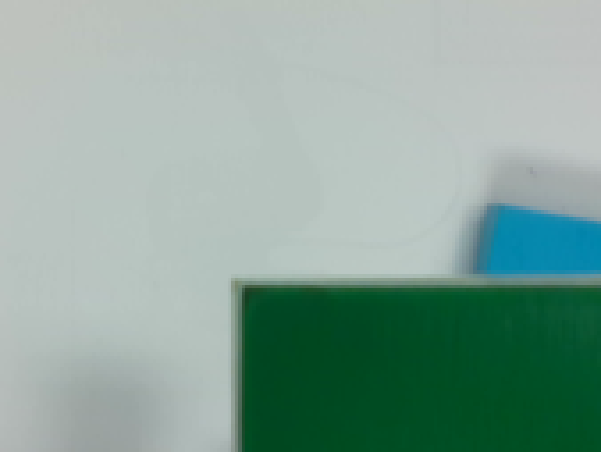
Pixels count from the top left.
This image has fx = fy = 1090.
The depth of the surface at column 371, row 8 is 0.516 m.
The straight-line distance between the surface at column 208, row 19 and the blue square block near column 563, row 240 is 0.190 m.
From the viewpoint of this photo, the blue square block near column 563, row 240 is 0.502 m away.
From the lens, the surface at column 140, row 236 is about 0.504 m away.
